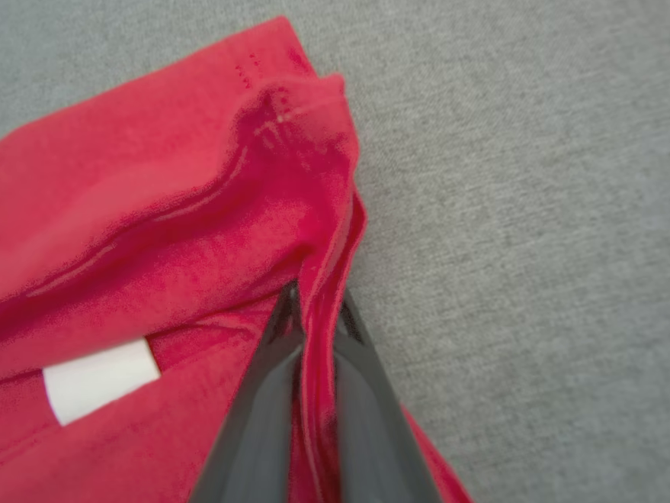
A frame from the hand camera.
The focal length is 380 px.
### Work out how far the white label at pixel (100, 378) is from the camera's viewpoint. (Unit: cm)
Depth: 9.2cm.

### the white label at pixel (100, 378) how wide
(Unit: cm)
That'd be about 1.3cm.

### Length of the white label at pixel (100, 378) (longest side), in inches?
Roughly 1.1in.

